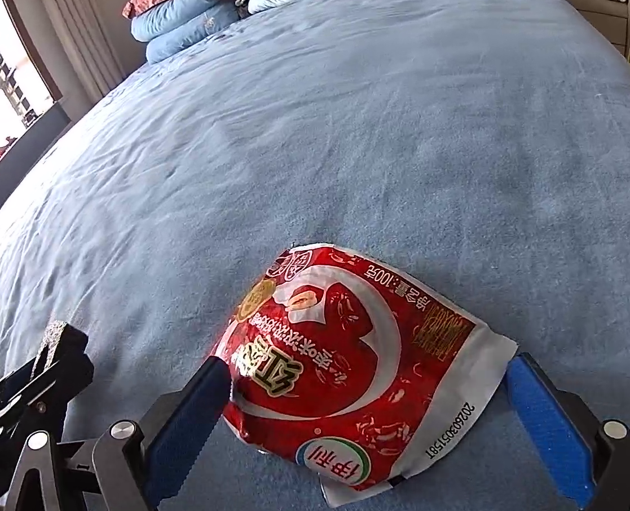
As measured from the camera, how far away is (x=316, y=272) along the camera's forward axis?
13.3 cm

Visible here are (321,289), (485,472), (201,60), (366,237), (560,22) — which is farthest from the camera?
(201,60)

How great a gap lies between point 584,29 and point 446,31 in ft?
0.628

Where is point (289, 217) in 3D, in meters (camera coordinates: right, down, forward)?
(-0.015, -0.022, 0.198)

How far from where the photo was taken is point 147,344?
175 millimetres

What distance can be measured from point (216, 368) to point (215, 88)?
0.472 meters

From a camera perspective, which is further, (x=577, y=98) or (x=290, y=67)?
(x=290, y=67)

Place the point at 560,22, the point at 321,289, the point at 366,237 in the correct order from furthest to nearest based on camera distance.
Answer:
1. the point at 560,22
2. the point at 366,237
3. the point at 321,289

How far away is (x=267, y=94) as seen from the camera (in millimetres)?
351

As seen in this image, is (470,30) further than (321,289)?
Yes

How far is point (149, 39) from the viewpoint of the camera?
136.1cm

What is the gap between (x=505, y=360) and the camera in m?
0.104

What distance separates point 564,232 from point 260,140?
0.234 metres

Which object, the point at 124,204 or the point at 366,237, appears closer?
the point at 366,237

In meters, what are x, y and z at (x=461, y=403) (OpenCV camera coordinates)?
(0.048, 0.050, 0.101)

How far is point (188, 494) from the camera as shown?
0.112 meters

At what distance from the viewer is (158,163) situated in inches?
13.80

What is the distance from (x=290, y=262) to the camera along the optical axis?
0.160 metres

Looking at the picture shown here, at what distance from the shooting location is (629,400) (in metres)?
0.077

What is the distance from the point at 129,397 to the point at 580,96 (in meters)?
0.362

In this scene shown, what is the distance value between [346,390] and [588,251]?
0.399 ft

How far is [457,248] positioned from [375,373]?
0.070 m

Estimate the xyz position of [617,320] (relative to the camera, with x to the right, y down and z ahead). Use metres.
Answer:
(0.118, 0.026, 0.097)
